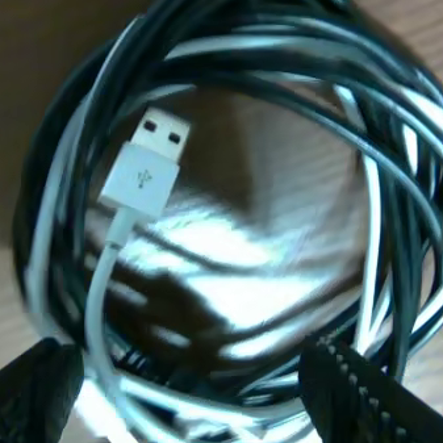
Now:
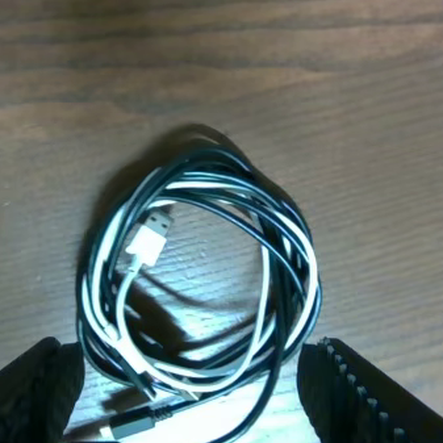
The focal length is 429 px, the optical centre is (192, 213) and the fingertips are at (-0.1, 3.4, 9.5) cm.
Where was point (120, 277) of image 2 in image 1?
[97, 247]
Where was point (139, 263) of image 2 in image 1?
[129, 223]
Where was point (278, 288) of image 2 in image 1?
[396, 235]
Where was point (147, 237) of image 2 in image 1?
[140, 166]
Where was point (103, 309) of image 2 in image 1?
[63, 318]
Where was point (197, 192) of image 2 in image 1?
[235, 60]
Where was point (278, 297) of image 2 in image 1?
[396, 251]
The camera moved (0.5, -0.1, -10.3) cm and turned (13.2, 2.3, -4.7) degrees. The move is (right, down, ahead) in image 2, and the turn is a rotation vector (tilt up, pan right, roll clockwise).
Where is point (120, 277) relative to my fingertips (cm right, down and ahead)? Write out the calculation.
Same point in image 1: (97, 247)
Lens distortion: small
Without the rotation = (97, 247) rotated by (-13.2, -2.3, 4.7) degrees = (67, 342)
Shift in y = 342 - 277 = 65 px
Pixels from centre = 342 - 213 = 129 px
Depth = (focal length · move down - pixels from centre · move ahead) / shift = (429 · (-0.1) - 129 · (-10.3)) / 65 = (-42.9 - (-1328.7)) / 65 = 1285.8 / 65 = 19.8 cm
Right of the camera = (x - centre x) · depth / focal length = (120 - 192) · 19.8 / 429 = -3.3 cm
Down from the camera = (y - centre y) · depth / focal length = (277 - 213) · 19.8 / 429 = 3.0 cm
Offset = (right, down, depth) - fingertips = (-3.3, 3.0, 19.8) - (-0.1, 3.4, 9.5) = (-3.2, -0.4, 10.3) cm
If I closed now, would that point be between the fingertips? no
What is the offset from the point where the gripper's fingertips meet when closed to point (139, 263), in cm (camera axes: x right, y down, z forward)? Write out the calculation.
Same point in image 1: (129, 223)
Lens distortion: small
Without the rotation = (129, 223) rotated by (-13.2, -2.3, 4.7) degrees = (104, 318)
Shift in y = 318 - 263 = 55 px
Pixels from centre = 318 - 213 = 105 px
Depth = (focal length · move down - pixels from centre · move ahead) / shift = (429 · (-0.1) - 105 · (-10.3)) / 55 = (-42.9 - (-1081.5)) / 55 = 1038.6 / 55 = 18.9 cm
Right of the camera = (x - centre x) · depth / focal length = (139 - 192) · 18.9 / 429 = -2.3 cm
Down from the camera = (y - centre y) · depth / focal length = (263 - 213) · 18.9 / 429 = 2.2 cm
Offset = (right, down, depth) - fingertips = (-2.3, 2.2, 18.9) - (-0.1, 3.4, 9.5) = (-2.2, -1.2, 9.4) cm
If I closed now, would that point be between the fingertips? no
